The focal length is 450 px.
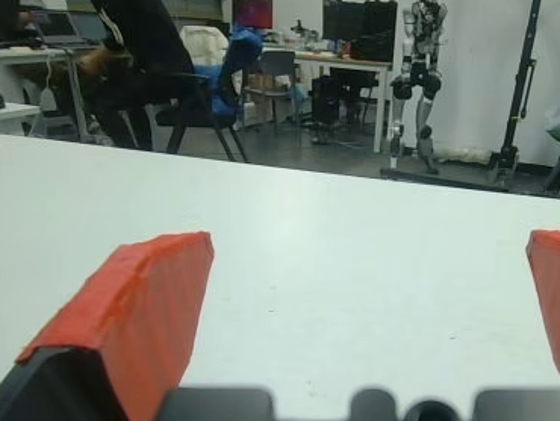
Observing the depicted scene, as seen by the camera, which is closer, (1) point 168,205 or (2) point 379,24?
(1) point 168,205

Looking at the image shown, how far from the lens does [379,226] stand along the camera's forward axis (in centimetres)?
52.0

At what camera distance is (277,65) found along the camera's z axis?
3514 mm

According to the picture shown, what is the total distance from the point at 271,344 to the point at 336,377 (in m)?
0.058

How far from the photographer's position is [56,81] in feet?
10.330

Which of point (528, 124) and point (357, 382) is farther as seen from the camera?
point (528, 124)

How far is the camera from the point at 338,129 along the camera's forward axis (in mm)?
3824

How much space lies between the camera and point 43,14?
285.6 centimetres

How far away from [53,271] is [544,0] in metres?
3.403

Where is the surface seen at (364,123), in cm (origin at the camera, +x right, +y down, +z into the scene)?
(69.2, -70.9, 379.7)

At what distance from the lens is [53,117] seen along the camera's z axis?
3260mm

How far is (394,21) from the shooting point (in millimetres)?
3189

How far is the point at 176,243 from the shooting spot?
10.8cm

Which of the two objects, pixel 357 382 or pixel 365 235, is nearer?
pixel 357 382

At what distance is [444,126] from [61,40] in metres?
2.452

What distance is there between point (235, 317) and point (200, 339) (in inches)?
1.37

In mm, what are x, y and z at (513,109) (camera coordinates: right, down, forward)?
(1375, -607, 2597)
